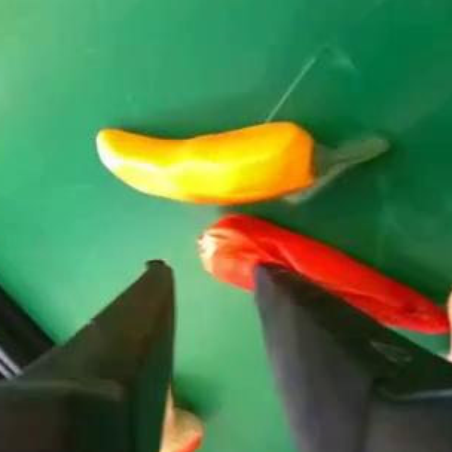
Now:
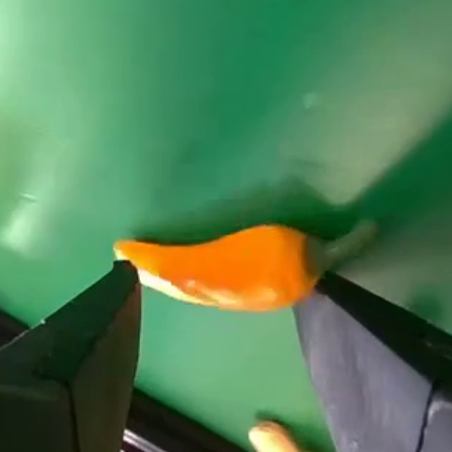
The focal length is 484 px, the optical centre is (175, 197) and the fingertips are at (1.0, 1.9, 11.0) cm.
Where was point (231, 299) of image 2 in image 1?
[207, 190]
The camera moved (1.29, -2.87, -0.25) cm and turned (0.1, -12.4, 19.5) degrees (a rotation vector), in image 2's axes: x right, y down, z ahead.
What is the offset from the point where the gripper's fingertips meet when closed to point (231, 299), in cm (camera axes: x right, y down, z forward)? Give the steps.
In image 1: (207, 190)
Lens distortion: small
With the camera's turn undone = (207, 190) rotated by (-0.1, 12.4, -19.5) degrees = (309, 162)
Disparity in y = 162 - 299 = -137 px
Pixels from centre = 162 - 197 = -35 px
Depth = (focal length × move down - pixels from centre × move ahead) / disparity = (484 × (-2.87) - (-35) × (-0.25)) / (-137) = (-1389.08 - 8.75) / (-137) = -1397.83 / (-137) = 10.2 cm
Right of the camera = (x - centre x) × depth / focal length = (231 - 175) × 10.2 / 484 = 1.2 cm
Down from the camera = (y - centre y) × depth / focal length = (299 - 197) × 10.2 / 484 = 2.1 cm
From the fingertips = (right, down, depth) - fingertips = (1.2, 2.1, 10.2) - (1.0, 1.9, 11.0) = (0.2, 0.2, -0.8) cm
Is that point where the fingertips would close? yes
